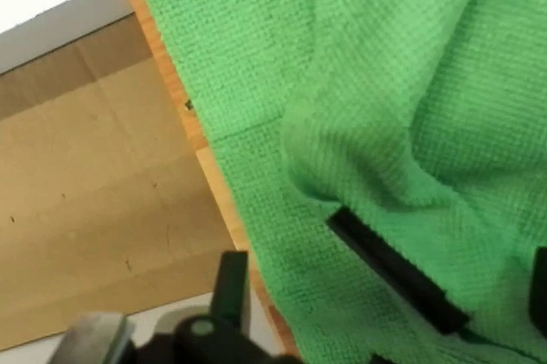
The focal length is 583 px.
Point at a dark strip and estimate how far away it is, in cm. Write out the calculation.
Pixel: (397, 269)
Endpoints: (336, 211), (460, 330)
Size in the image = √((460 - 336)² + (330 - 211)²) = 172 px
Physical size ≈ 4.6 cm
Depth = focal length · physical size / size in the image = 583 · 4.6 / 172 = 15.6 cm
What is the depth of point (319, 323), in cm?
19.4
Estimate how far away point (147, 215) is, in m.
0.33
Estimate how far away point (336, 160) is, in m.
0.16
